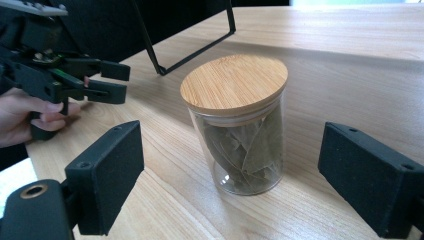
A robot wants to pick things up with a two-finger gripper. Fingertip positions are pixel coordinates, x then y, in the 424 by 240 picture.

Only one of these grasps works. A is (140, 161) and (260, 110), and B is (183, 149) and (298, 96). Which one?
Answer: B

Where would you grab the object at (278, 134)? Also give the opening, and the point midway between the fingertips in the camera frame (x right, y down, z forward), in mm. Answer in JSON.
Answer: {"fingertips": [[178, 126], [302, 102]], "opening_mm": 89, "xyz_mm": [19, -3, 154]}

